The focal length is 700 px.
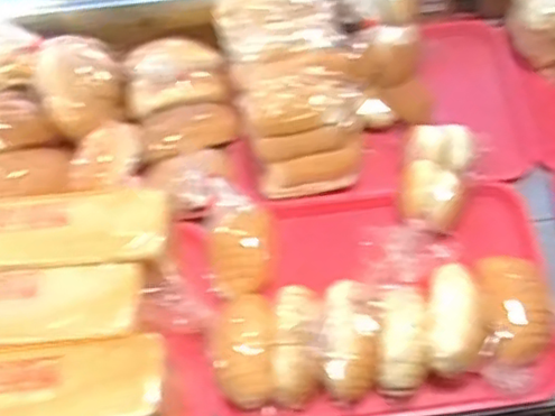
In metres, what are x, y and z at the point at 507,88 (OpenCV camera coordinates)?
(0.337, -0.176, 0.998)

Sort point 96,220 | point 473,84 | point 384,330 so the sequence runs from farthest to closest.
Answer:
point 473,84
point 96,220
point 384,330

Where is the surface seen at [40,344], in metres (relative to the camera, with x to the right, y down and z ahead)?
(-0.244, 0.144, 0.770)

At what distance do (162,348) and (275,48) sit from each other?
0.408m

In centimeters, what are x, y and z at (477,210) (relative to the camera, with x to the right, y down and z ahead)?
(25.8, 0.3, 88.1)

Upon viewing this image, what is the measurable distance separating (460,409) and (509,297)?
0.461ft

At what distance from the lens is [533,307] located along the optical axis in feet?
2.551

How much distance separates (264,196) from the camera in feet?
3.106

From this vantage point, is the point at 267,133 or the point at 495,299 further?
the point at 267,133

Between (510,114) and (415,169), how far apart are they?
0.665 feet

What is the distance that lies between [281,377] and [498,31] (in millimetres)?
613

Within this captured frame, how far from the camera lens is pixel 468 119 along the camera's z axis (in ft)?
3.253

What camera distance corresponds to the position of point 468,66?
1.003 m

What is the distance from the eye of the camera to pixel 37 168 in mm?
954

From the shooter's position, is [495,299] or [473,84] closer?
[495,299]

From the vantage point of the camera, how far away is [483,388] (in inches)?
30.66

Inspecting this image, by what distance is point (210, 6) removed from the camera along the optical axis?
3.493ft

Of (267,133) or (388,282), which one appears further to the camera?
(267,133)

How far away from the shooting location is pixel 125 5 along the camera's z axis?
109.8cm

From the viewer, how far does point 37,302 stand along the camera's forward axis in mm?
804

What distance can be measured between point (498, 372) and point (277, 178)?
37.2cm

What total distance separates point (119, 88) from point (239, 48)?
0.191 meters

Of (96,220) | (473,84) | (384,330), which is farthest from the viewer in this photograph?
(473,84)
